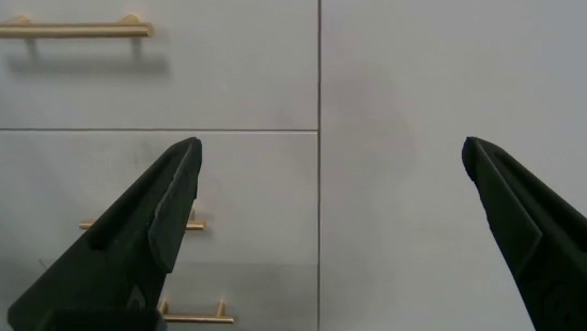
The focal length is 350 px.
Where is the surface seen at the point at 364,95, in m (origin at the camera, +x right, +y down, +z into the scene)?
(0.062, -0.062, 0.308)

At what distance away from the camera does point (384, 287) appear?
0.534 metres

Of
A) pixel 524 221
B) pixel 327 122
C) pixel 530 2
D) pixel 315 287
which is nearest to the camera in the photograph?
pixel 524 221

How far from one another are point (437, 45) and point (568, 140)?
0.185 metres

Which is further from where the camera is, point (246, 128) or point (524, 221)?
point (246, 128)

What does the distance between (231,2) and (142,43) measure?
8.3 cm

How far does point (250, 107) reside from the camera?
32.1cm

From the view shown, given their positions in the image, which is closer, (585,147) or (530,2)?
(530,2)

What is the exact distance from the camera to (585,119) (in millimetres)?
318

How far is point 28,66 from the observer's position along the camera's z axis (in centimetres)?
30.2

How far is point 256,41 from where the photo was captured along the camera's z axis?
0.905 feet

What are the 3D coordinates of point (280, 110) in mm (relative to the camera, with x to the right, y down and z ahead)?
(-12, -50, 321)

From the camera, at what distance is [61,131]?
1.146 ft

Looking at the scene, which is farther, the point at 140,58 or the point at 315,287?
the point at 315,287

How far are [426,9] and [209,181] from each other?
27.0cm

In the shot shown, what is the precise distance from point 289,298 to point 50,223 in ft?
1.133

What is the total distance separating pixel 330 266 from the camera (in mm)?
497

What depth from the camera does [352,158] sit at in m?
0.359

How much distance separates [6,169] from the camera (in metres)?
0.390

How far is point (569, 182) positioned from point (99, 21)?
1.595ft

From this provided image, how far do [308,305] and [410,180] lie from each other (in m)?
0.307

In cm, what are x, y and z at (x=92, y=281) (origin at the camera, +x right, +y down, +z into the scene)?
(-3.9, 2.3, 7.1)

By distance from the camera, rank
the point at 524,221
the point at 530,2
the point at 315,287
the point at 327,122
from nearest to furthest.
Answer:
the point at 524,221 → the point at 530,2 → the point at 327,122 → the point at 315,287
